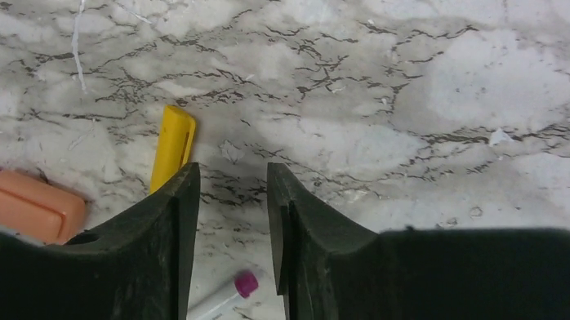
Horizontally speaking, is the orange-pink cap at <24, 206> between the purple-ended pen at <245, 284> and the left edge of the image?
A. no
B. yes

B. yes

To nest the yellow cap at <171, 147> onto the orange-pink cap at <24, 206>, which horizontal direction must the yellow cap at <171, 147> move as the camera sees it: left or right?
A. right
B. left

B. left

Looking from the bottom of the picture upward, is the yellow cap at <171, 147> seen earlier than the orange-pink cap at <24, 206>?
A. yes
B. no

B. no

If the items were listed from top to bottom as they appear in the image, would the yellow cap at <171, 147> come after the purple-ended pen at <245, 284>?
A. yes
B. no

B. no

